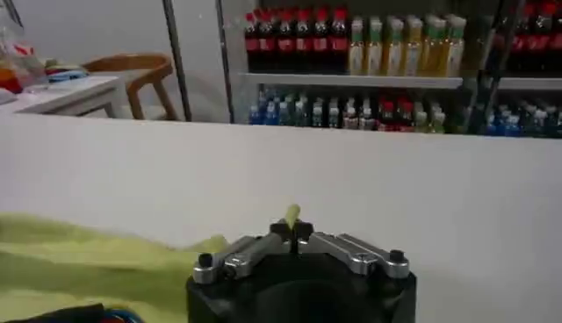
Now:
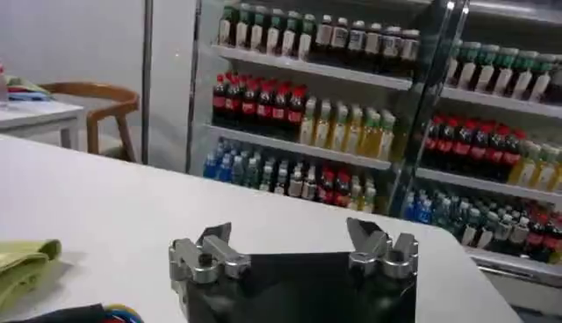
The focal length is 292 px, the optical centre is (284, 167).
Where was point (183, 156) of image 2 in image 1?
[226, 114]
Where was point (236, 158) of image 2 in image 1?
[281, 104]
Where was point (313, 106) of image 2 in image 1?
[360, 27]
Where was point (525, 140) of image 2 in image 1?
out of view
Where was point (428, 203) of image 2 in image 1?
[515, 118]
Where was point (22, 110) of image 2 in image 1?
[62, 89]
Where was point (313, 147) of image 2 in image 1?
[367, 76]
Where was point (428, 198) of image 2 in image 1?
[512, 114]
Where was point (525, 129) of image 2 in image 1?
out of view
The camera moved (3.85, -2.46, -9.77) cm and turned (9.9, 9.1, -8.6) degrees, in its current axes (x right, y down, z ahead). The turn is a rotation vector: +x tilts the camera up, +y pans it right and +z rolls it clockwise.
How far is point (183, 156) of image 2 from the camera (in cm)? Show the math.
Same point in image 1: (226, 114)
Lens distortion: small
Corrected for the turn = (226, 114) rotated by (-9.9, -9.1, 8.6) degrees = (183, 152)
Shift in y = 152 − 156 = -4 px, too small to triangulate
Depth ≈ 209.0 cm
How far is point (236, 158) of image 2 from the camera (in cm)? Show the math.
Same point in image 1: (281, 104)
Lens distortion: small
Corrected for the turn = (281, 104) rotated by (-9.9, -9.1, 8.6) degrees = (240, 152)
Shift in y = 152 − 158 = -6 px, too small to triangulate
Depth ≈ 141.3 cm
